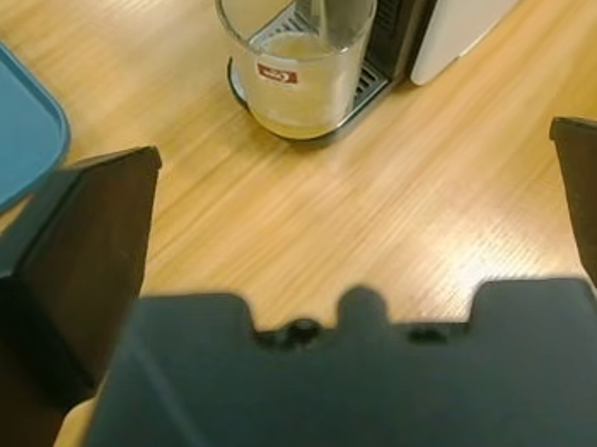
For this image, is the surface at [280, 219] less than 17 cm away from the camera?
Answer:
No.
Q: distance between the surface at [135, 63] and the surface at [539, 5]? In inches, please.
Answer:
11.5 in.
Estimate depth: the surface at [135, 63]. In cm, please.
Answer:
33.4 cm.
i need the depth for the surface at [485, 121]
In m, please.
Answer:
0.324 m.
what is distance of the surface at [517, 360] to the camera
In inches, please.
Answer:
1.9 in.
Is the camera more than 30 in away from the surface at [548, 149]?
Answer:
No.
